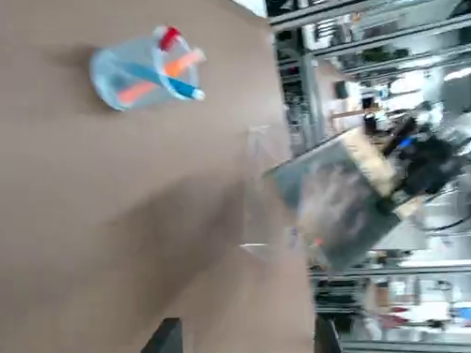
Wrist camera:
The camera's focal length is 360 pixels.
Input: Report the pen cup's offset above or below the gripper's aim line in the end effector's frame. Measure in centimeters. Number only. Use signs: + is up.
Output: 18.8
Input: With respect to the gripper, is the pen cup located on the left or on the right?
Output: left
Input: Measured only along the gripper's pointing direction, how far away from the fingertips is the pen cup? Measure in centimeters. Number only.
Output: 33.2
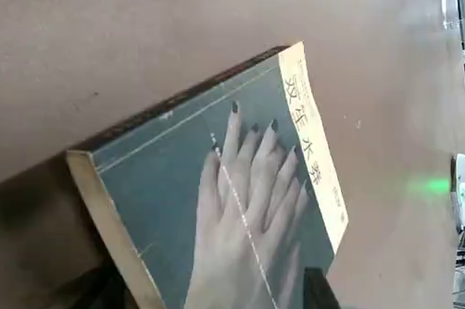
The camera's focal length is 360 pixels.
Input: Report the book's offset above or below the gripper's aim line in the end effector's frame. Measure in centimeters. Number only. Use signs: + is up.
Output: 3.4
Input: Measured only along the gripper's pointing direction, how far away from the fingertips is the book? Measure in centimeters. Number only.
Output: 1.1
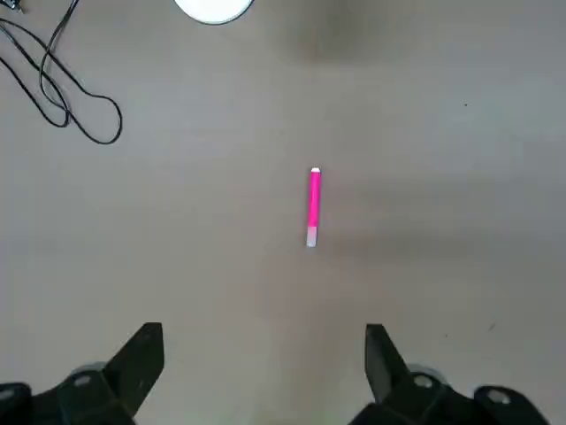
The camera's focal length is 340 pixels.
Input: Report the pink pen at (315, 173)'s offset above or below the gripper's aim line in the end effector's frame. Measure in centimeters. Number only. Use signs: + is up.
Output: 7.1
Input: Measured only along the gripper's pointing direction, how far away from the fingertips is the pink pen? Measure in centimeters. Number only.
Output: 42.4
